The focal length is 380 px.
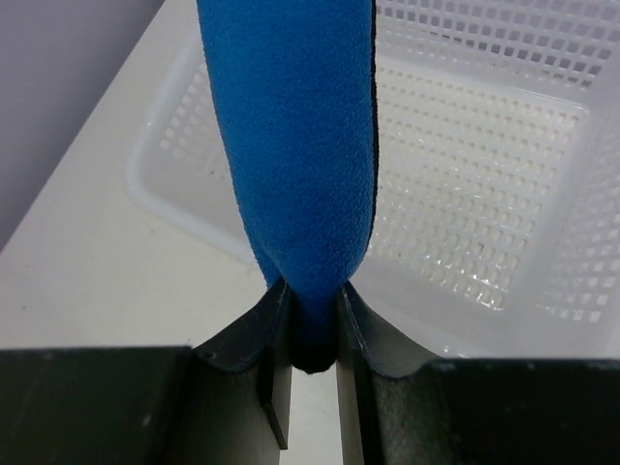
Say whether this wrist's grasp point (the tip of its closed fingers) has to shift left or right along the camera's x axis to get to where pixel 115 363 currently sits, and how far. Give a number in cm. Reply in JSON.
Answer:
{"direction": "left", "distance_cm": 1.6}

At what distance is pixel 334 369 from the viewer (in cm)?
32.4

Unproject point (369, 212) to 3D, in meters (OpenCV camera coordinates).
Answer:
(0.017, -0.009, 0.129)

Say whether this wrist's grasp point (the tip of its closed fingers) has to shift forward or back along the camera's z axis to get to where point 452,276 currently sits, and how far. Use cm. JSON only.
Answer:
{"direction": "forward", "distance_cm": 16.2}

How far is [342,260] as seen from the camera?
0.127 metres

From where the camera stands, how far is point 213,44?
99 mm

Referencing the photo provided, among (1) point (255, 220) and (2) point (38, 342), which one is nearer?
(1) point (255, 220)

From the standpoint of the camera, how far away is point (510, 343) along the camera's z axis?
0.960 feet

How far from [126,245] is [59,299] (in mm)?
100

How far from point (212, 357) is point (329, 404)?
275 mm

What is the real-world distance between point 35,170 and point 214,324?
0.327 m

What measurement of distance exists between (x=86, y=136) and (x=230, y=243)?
0.312 metres

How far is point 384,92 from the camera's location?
1.187 ft

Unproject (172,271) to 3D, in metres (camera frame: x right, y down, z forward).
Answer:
(-0.147, 0.034, 0.385)

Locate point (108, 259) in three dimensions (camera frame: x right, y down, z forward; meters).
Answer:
(-0.228, 0.022, 0.410)

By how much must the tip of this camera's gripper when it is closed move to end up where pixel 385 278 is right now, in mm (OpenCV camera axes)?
(59, 16, 177)

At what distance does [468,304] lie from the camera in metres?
0.305

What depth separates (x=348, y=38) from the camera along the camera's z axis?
95mm

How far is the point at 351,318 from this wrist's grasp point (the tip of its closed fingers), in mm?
51

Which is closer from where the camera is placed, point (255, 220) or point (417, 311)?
point (255, 220)

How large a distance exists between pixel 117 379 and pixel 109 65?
571 mm

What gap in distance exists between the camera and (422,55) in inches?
14.01

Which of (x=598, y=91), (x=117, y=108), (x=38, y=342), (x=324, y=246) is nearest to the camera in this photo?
(x=324, y=246)

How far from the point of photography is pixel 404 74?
0.361 metres

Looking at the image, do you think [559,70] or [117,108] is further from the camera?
[117,108]

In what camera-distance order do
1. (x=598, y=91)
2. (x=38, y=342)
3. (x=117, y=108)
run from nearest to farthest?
(x=598, y=91), (x=38, y=342), (x=117, y=108)

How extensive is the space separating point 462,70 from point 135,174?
0.973ft
